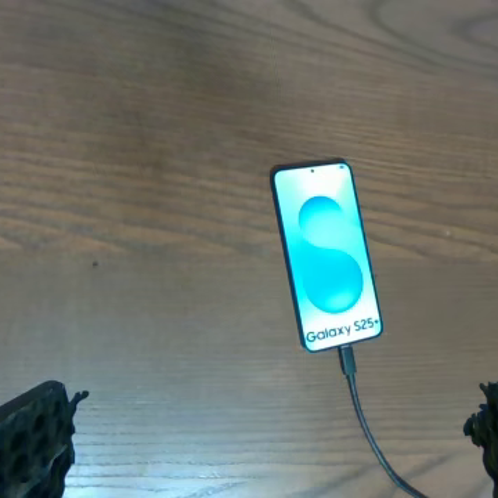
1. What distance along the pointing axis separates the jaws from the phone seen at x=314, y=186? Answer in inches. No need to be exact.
Looks like 12 inches.
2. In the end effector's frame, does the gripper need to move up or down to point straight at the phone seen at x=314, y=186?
The gripper should go down.
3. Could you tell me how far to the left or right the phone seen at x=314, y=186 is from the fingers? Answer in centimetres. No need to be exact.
Maybe 4 centimetres to the right.
